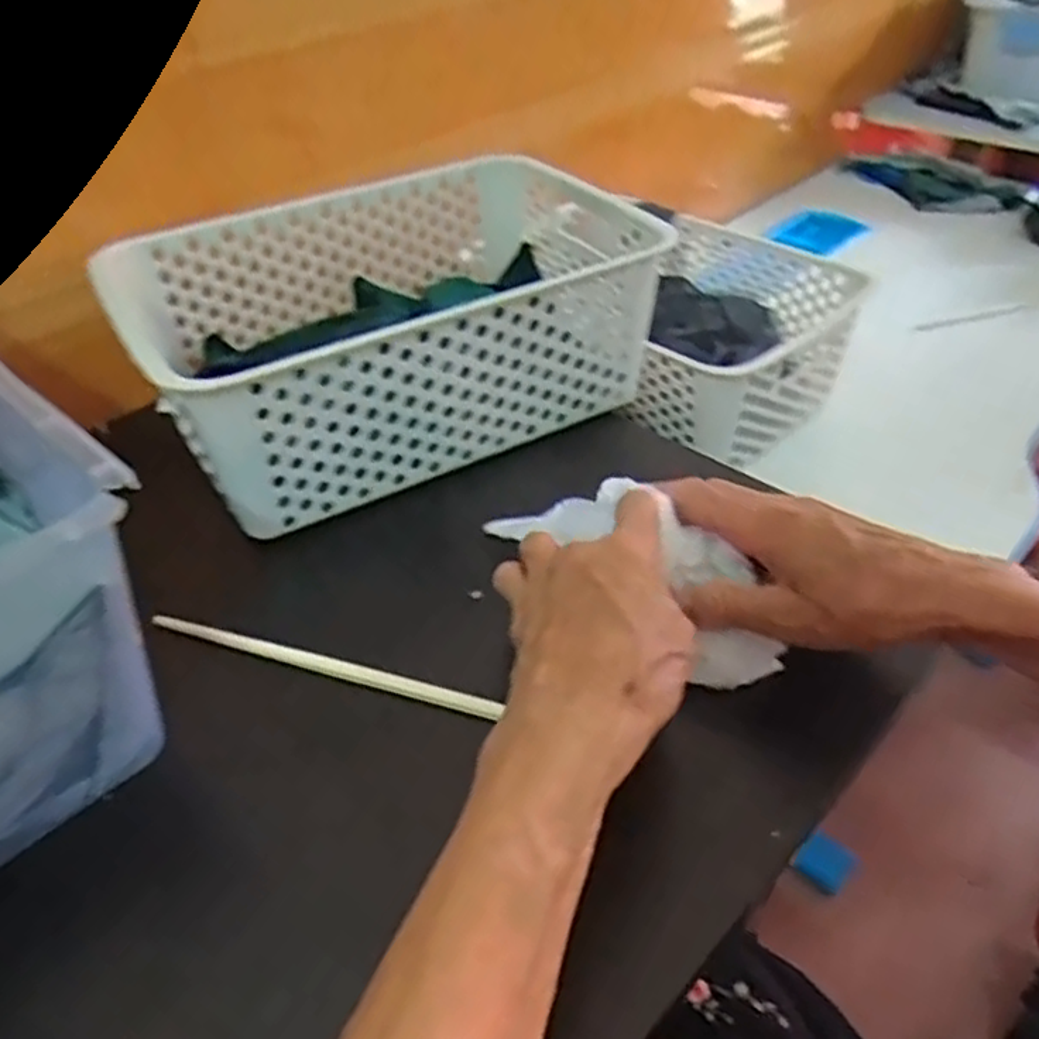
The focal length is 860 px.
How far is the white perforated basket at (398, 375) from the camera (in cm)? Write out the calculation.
Edges: (160, 401), (676, 230)
Physical size ≈ 34.8 cm
Size in the image = √((676 - 160)² + (401 - 230)²) = 544 px
Distance = focal length · physical size / size in the image = 860 · 34.8 / 544 = 55.0 cm
